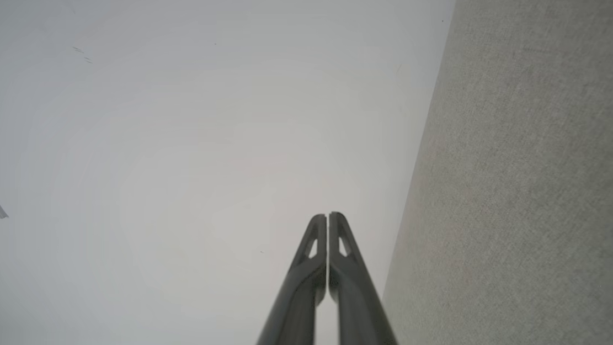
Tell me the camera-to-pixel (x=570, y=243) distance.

About 14.2 centimeters.

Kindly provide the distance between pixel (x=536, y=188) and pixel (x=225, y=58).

About 47.2 centimeters.

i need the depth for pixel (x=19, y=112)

About 50.4 centimeters.

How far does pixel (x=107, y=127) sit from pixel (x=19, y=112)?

About 16.2 centimeters.

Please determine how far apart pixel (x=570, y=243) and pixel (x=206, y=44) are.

About 52.1 centimeters.

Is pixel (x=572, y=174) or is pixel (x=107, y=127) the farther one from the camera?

Pixel (x=107, y=127).

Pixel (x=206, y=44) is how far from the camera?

About 46.7 centimeters.

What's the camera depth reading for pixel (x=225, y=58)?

About 47.8 centimeters.

